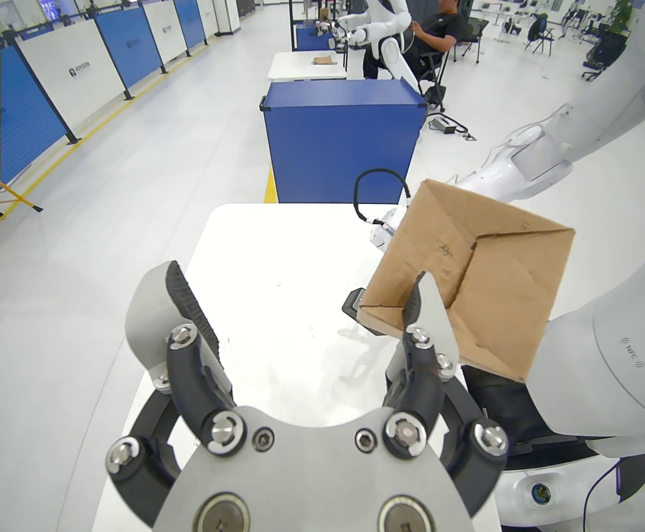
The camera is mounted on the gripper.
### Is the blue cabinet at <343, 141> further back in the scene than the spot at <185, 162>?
No

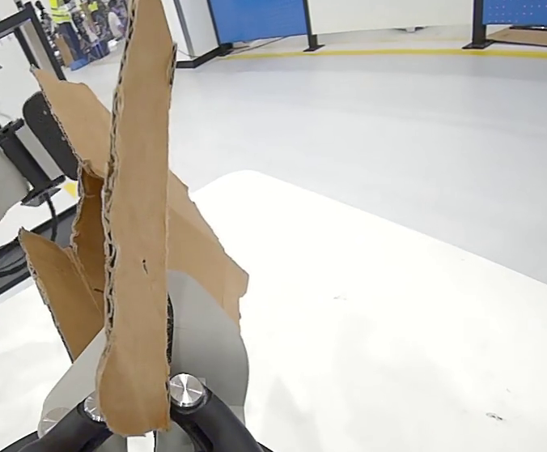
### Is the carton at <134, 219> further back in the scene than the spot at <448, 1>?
No

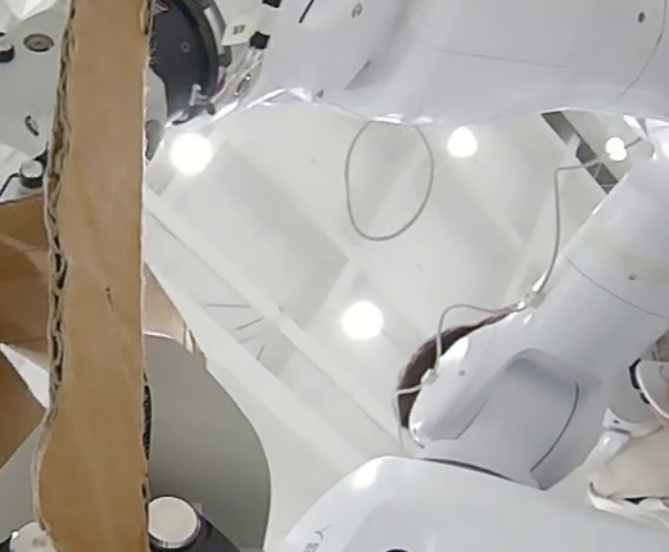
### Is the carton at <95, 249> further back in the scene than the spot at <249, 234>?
No

